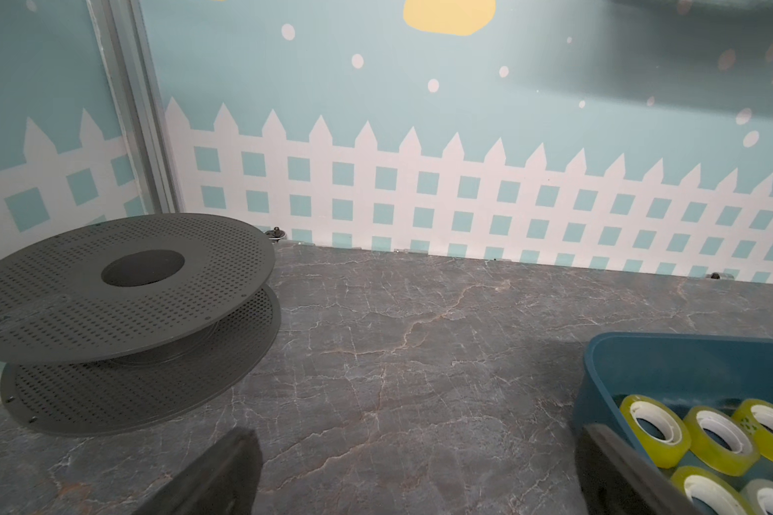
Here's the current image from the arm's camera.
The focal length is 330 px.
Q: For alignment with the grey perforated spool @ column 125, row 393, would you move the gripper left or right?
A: left
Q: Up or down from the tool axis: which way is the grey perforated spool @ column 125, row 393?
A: down
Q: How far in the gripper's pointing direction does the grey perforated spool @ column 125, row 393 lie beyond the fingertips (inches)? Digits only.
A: 4.7
